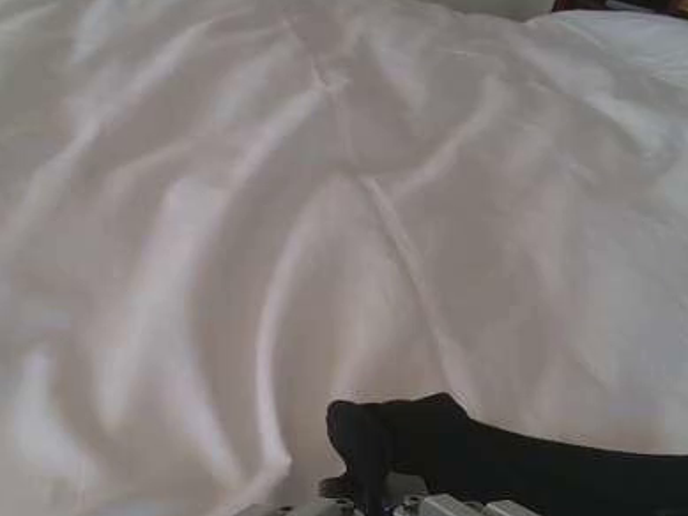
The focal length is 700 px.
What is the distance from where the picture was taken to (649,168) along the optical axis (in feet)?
2.130

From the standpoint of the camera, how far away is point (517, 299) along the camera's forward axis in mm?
378

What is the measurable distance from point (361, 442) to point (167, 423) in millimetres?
71

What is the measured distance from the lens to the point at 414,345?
31.7 centimetres

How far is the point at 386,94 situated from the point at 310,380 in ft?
1.457

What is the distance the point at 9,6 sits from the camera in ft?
2.228

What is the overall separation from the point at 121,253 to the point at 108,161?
0.348 feet

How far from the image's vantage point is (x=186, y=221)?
0.367m

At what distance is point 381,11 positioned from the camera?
107.4 centimetres

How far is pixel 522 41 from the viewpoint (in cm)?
112.9

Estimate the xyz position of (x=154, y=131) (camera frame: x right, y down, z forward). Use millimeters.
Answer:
(-126, -83, 472)

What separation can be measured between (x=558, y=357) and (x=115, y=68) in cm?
42.5

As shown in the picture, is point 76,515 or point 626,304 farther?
point 626,304

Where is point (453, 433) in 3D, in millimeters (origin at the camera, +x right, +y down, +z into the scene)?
(43, 70, 271)

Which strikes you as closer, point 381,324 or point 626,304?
point 381,324

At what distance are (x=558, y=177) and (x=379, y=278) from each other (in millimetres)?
278

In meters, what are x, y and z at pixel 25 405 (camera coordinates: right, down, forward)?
(-0.114, 0.053, 0.243)

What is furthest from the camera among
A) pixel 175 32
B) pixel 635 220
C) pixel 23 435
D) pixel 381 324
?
pixel 175 32

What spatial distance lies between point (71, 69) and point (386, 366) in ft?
1.285

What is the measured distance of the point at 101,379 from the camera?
10.14 inches

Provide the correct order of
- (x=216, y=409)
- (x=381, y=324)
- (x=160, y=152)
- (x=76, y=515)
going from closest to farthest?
(x=76, y=515) < (x=216, y=409) < (x=381, y=324) < (x=160, y=152)

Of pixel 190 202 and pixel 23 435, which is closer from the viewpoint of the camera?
pixel 23 435

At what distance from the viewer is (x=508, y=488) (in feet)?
0.842
